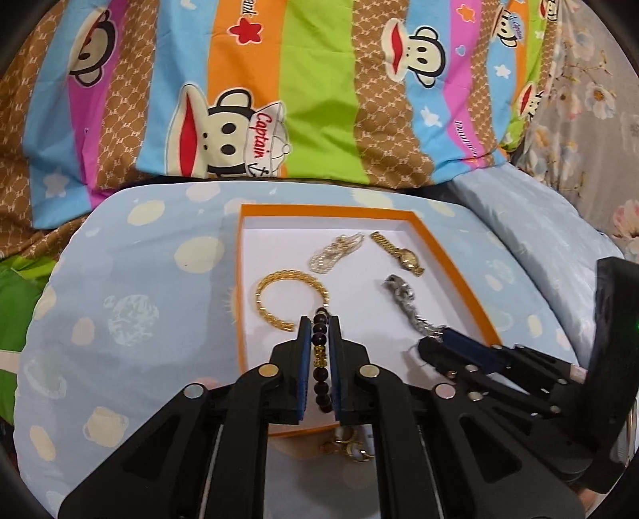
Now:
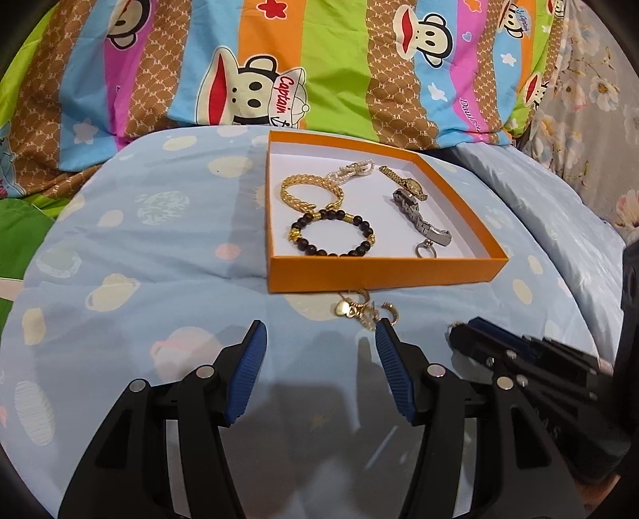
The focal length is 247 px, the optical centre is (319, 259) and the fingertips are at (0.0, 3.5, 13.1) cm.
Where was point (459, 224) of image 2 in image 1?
[458, 306]
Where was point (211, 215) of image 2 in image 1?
[182, 335]
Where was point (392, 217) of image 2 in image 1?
[384, 312]
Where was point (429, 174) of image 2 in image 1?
[425, 238]
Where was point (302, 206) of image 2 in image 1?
[279, 321]
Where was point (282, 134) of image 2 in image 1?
[255, 207]
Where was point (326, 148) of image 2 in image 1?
[308, 218]
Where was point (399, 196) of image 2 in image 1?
[393, 283]
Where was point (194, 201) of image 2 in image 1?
[163, 313]
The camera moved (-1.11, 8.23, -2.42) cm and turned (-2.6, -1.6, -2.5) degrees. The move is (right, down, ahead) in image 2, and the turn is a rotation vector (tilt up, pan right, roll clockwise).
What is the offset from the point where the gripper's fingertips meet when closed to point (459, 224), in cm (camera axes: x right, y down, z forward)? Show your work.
Same point in image 1: (458, 306)
Lens distortion: too large to triangulate
Depth ≈ 23.8 cm
Right of the camera ≈ 15.5 cm
Down from the camera ≈ -3.8 cm
Offset = (right, down, depth) - fingertips = (15.5, -3.8, 23.8) - (0.0, 3.5, 13.1) = (15.5, -7.3, 10.7) cm
Between the fingers? no
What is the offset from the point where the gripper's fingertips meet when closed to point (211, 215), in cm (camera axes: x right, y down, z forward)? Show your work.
Same point in image 1: (182, 335)
Lens distortion: too large to triangulate
Depth ≈ 18.6 cm
Right of the camera ≈ -8.8 cm
Down from the camera ≈ -3.6 cm
Offset = (right, down, depth) - fingertips = (-8.8, -3.6, 18.6) - (0.0, 3.5, 13.1) = (-8.8, -7.1, 5.5) cm
Between the fingers? no
